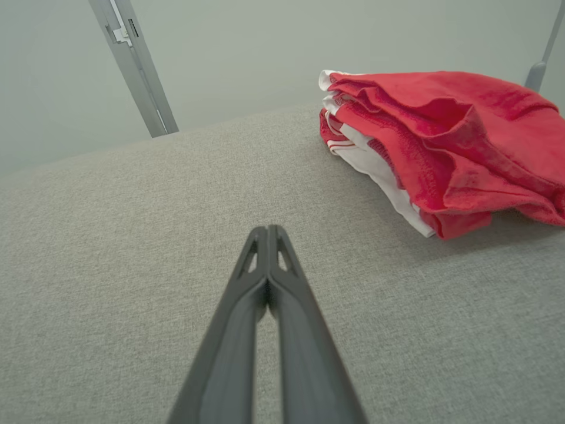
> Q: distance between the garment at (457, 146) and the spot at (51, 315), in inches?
About 11.1 inches apart.
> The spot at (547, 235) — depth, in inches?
7.8 inches or so.
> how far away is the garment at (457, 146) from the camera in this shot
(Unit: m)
I'd estimate 0.157 meters.
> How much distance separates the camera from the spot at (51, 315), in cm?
19.3 centimeters.
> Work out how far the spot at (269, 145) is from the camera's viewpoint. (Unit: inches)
I'd say 13.2 inches.
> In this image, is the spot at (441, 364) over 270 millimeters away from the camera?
nope
